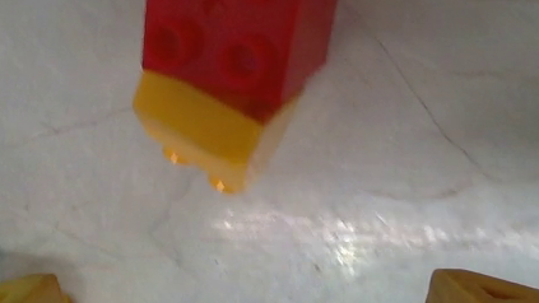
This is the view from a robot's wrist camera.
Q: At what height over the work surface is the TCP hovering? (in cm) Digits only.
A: 5.4
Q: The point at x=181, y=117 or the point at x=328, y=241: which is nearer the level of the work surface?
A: point at x=328, y=241
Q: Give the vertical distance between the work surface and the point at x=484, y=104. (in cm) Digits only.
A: 0.0
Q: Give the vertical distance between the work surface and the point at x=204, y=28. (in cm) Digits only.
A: 3.9
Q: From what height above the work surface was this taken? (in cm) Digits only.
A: 12.6
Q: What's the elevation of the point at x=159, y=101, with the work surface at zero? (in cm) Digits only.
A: 3.1
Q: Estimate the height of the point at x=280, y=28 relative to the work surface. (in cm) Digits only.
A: 3.8
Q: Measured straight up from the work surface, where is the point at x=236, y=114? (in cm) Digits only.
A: 3.1
